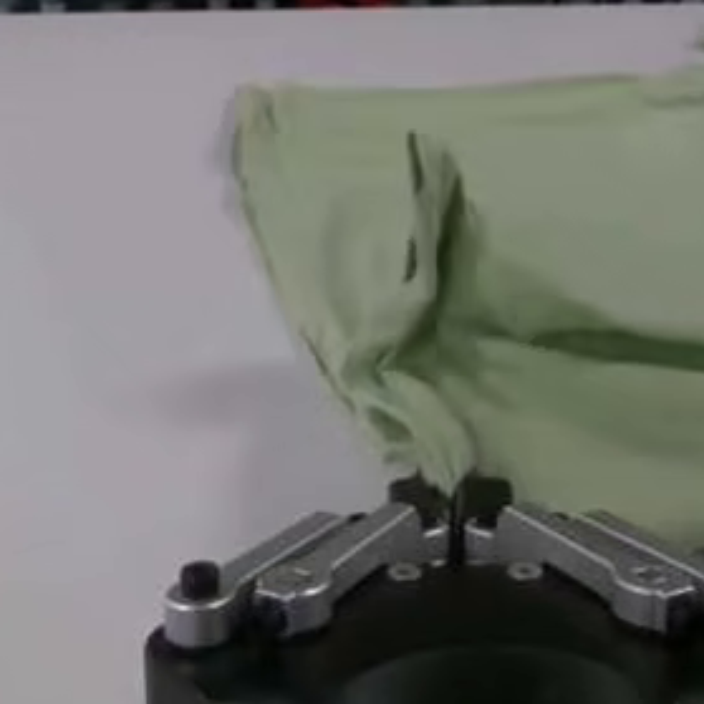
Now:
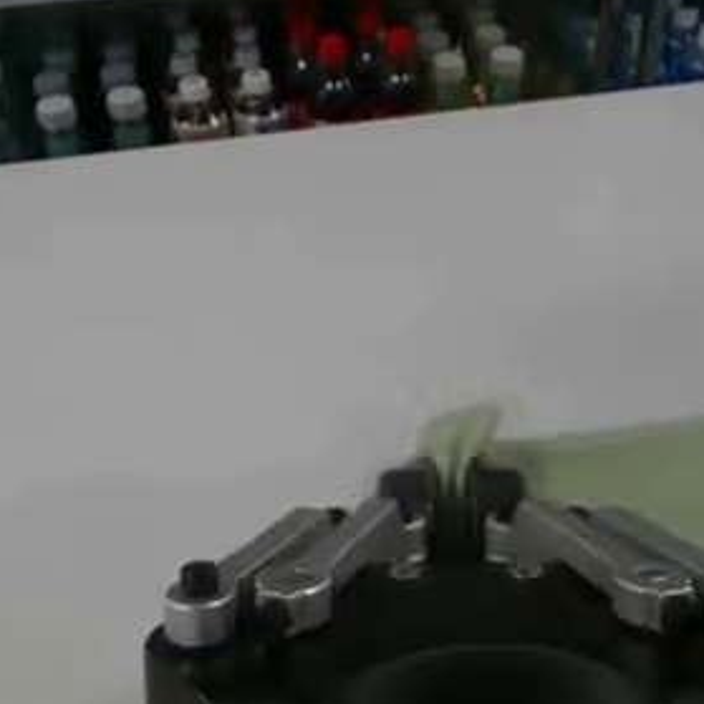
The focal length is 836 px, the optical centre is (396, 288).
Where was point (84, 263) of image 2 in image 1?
[111, 52]
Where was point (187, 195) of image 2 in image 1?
[179, 28]
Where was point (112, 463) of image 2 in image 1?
[112, 124]
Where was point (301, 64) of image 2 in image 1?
hidden
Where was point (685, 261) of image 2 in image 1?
[473, 77]
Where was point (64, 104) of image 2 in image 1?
hidden
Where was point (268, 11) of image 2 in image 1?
out of view
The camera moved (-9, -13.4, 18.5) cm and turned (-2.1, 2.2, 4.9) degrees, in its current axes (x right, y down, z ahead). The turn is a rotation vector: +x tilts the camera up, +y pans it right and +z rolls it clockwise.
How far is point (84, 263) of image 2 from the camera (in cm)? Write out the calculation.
In image 1: (111, 52)
Lens distortion: small
Corrected for the turn = (111, 52) rotated by (2.1, -2.2, -4.9) degrees = (50, 42)
Shift in y = 42 - 263 = -221 px
Pixels from centre = 42 - 288 = -246 px
Depth = (focal length × move down - pixels from centre × move ahead) / shift = (836 × (-13.4) - (-246) × 18.5) / (-221) = (-11202.4 - (-4551)) / (-221) = -6651.4 / (-221) = 30.1 cm
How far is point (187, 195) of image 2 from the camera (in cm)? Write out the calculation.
In image 1: (179, 28)
Lens distortion: small
Corrected for the turn = (179, 28) rotated by (2.1, -2.2, -4.9) degrees = (118, 12)
Shift in y = 12 - 195 = -183 px
Pixels from centre = 12 - 288 = -276 px
Depth = (focal length × move down - pixels from centre × move ahead) / shift = (836 × (-13.4) - (-276) × 18.5) / (-183) = (-11202.4 - (-5106)) / (-183) = -6096.4 / (-183) = 33.3 cm
